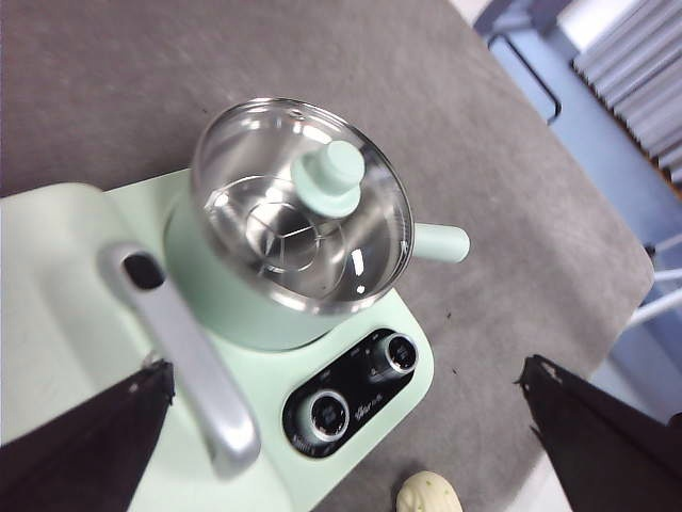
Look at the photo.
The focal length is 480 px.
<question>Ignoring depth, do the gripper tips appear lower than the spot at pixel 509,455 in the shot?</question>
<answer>no</answer>
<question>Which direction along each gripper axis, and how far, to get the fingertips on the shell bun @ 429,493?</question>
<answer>right: 6.7 centimetres; down: 25.7 centimetres; forward: 20.7 centimetres</answer>
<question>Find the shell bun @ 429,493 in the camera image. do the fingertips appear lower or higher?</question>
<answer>higher</answer>
